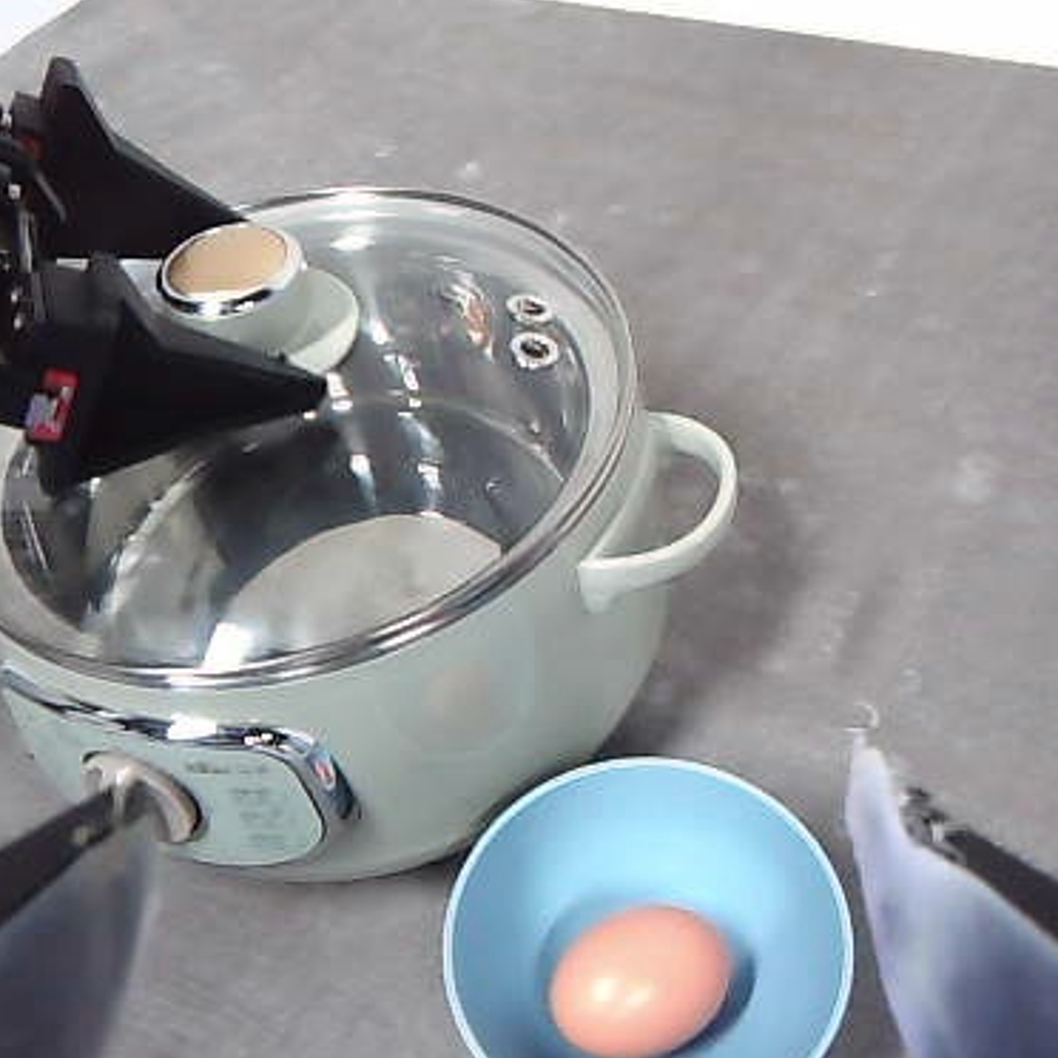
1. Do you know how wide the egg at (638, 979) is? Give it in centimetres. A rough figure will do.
6
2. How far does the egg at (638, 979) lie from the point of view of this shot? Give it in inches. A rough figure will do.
15
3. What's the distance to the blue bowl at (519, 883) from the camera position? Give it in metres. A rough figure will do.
0.42
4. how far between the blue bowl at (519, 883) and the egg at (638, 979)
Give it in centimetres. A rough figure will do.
5
